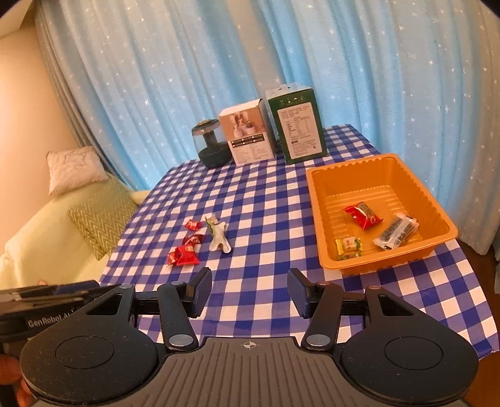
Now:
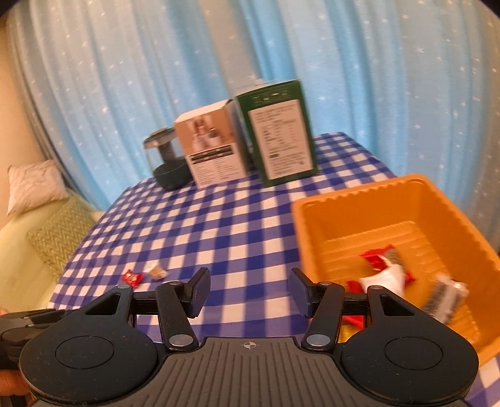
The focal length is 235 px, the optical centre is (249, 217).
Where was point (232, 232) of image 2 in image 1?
[265, 192]
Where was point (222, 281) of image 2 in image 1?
[260, 221]
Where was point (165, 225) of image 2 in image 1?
[214, 191]
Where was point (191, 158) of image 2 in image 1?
[232, 143]
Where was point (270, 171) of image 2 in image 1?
[292, 153]
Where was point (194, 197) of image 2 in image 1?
[234, 172]
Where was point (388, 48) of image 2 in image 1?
[386, 55]
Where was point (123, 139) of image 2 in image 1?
[163, 128]
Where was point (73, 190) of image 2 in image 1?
[111, 173]
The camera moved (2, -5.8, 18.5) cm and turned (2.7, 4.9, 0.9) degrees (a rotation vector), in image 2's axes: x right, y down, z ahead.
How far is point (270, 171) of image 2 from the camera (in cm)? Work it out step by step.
Match in image 1: (292, 153)
Lens distortion: small
Corrected for the turn = (292, 153) rotated by (-2.7, -4.9, -0.9) degrees = (270, 165)
Shift in y = 165 - 171 = -6 px, too small to triangulate
Depth ≈ 47.5 cm
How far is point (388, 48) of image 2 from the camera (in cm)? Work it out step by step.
Match in image 1: (386, 55)
Lens distortion: too large to triangulate
Depth ≈ 46.8 cm
